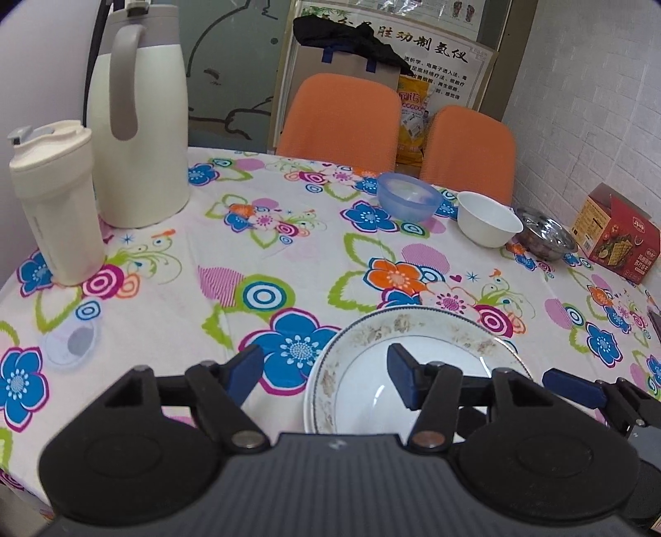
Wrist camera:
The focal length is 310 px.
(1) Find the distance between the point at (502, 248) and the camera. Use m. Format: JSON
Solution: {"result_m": 0.449}
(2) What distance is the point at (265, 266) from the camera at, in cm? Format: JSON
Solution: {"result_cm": 30.6}
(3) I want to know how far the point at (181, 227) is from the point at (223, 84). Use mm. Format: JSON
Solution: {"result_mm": 1321}
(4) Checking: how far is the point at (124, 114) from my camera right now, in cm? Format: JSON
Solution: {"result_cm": 19.5}
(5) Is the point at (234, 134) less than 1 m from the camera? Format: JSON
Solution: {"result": false}
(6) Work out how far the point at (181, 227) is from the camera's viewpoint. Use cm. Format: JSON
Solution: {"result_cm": 32.5}
